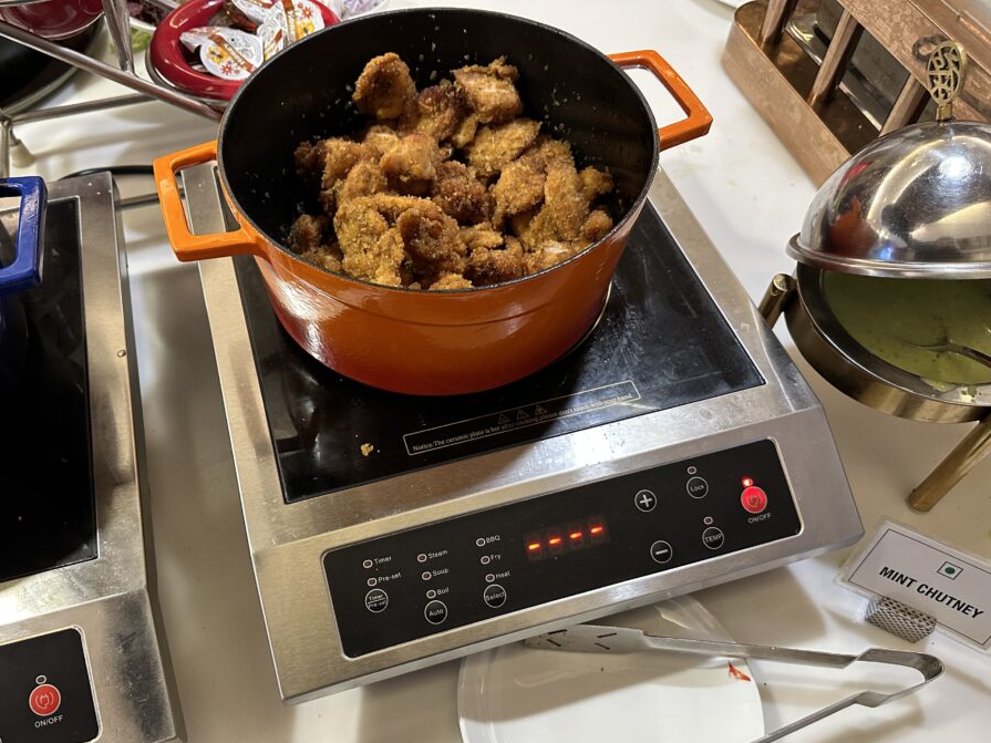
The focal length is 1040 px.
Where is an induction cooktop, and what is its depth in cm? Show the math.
Location: (516, 466)
Edge pixels: (244, 512), (824, 421)
Size in the image = √((824 - 244)² + (512 - 421)²) = 587 px
Real size ≈ 32.0 cm
Depth = focal length · real size / size in the image = 1040 · 32.0 / 587 = 56.7 cm
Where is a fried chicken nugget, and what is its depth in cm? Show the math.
Location: (555, 209)
Edge pixels: (533, 250), (576, 172)
Size in the image = √((576 - 533)² + (250 - 172)²) = 89 px
Real size ≈ 5.2 cm
Depth = focal length · real size / size in the image = 1040 · 5.2 / 89 = 60.8 cm
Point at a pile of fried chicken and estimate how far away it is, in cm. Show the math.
Location: (446, 185)
Edge pixels: (299, 174), (612, 189)
Size in the image = √((612 - 299)² + (189 - 174)²) = 313 px
Real size ≈ 18.6 cm
Depth = focal length · real size / size in the image = 1040 · 18.6 / 313 = 61.8 cm
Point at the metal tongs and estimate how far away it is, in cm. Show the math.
Location: (734, 651)
Edge pixels: (526, 645), (941, 671)
Size in the image = √((941 - 526)² + (671 - 645)²) = 416 px
Real size ≈ 22.8 cm
Depth = focal length · real size / size in the image = 1040 · 22.8 / 416 = 57.0 cm
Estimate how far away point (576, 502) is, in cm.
55.6
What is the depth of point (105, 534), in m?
0.563
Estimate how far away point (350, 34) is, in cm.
62.0
